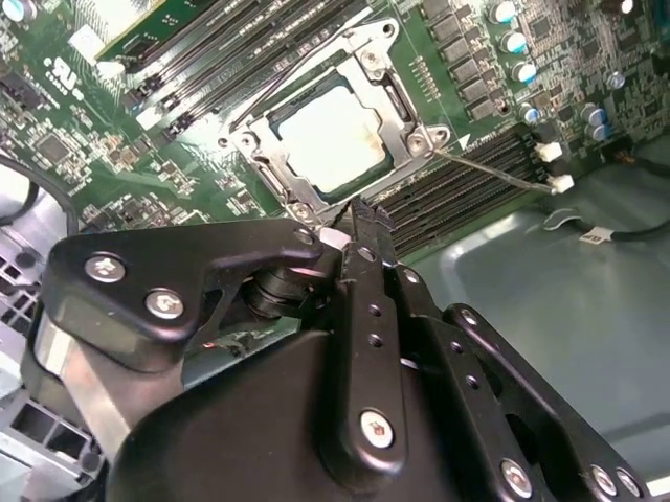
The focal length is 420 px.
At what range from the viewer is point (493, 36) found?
0.183 metres

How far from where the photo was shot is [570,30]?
0.184 m

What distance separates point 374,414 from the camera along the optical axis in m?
0.065

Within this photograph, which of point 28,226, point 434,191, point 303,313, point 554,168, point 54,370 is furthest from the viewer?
point 28,226

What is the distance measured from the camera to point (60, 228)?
0.246 metres

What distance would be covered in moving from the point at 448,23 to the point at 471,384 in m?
0.156

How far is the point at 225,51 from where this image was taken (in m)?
0.183

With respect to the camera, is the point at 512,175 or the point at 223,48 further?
the point at 512,175

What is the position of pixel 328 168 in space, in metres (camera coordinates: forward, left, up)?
(0.208, 0.002, 0.040)

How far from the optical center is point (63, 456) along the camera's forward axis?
8.79 inches

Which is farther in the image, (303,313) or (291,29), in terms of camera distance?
(291,29)

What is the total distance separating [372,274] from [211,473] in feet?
0.223

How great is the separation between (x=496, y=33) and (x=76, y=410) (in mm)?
204

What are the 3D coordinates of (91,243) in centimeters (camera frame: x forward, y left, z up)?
(7.3, 4.3, 0.1)

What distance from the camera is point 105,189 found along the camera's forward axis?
0.722ft

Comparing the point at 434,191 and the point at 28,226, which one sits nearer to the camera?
the point at 434,191

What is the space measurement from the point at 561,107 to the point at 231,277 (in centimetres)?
18.9

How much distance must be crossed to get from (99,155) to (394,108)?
149 mm

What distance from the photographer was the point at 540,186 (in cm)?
21.4

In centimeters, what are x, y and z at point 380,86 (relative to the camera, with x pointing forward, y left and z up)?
(18.9, -2.2, 7.4)

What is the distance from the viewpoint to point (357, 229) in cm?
13.9

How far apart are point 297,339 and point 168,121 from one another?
0.515 feet

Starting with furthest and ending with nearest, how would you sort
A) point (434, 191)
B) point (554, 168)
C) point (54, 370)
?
point (434, 191) > point (554, 168) > point (54, 370)
